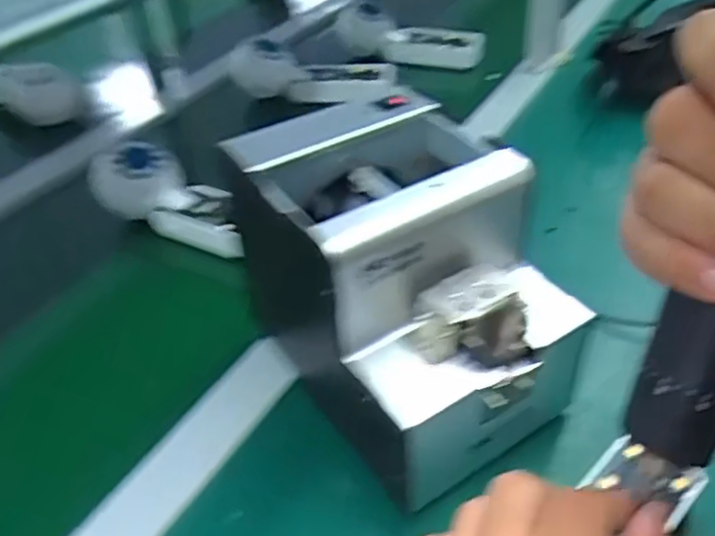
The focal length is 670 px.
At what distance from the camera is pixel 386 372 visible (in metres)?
0.325

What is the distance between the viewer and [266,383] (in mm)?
432

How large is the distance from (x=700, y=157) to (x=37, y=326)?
58.7cm

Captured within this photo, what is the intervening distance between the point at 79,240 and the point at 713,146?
0.529m

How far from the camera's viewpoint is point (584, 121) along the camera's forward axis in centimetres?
66.3

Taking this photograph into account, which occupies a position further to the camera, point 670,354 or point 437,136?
point 437,136

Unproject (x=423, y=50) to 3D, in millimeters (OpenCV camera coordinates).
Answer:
(79, -258, 792)

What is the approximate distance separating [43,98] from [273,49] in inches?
9.62

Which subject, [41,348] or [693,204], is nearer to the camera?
[693,204]

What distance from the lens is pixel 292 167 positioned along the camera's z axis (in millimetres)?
360

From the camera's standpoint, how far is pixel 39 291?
0.615m

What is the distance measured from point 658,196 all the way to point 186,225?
1.363 ft

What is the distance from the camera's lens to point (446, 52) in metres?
0.786

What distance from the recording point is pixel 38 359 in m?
0.632

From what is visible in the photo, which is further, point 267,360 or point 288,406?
point 267,360

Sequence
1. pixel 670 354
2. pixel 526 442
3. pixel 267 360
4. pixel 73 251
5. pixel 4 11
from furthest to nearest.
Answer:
1. pixel 4 11
2. pixel 73 251
3. pixel 267 360
4. pixel 526 442
5. pixel 670 354

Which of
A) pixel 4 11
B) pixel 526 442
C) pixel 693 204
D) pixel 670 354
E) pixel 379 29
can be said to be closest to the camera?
pixel 693 204

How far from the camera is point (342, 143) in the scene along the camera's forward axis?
1.210ft

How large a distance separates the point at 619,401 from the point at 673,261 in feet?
0.747

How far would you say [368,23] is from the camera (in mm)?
783

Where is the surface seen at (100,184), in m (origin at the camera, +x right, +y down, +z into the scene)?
(-0.205, -0.067, 0.556)

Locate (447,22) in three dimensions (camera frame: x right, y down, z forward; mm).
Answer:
(198, -535, 1455)

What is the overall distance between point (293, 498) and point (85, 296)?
337 mm
